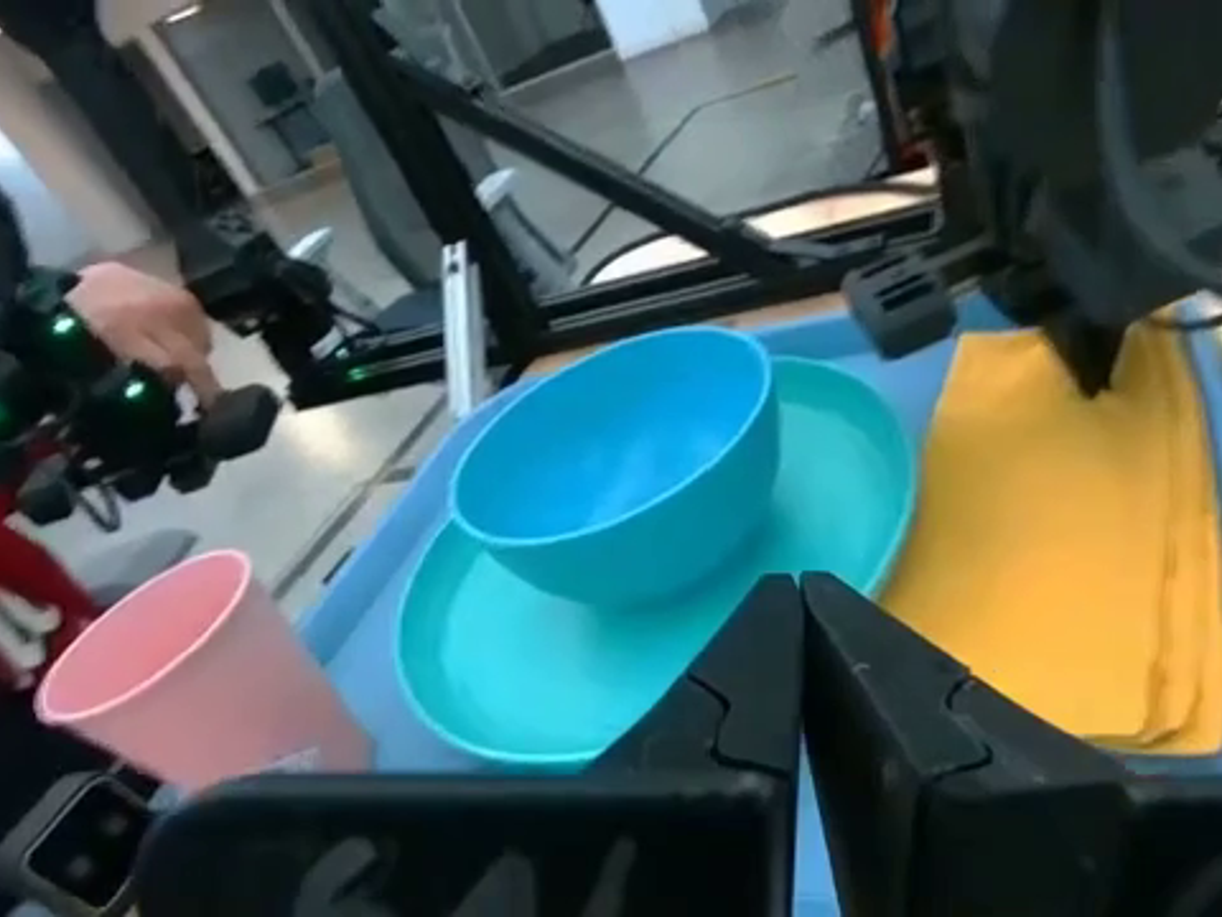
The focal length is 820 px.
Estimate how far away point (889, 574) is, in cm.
30.4
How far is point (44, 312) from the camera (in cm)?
38.6
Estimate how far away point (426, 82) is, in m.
0.536
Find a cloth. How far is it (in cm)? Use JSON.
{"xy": [1060, 576], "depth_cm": 29.6}
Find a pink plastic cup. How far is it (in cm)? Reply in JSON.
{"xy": [189, 686], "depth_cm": 28.8}
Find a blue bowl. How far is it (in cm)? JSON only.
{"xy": [614, 480], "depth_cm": 40.8}
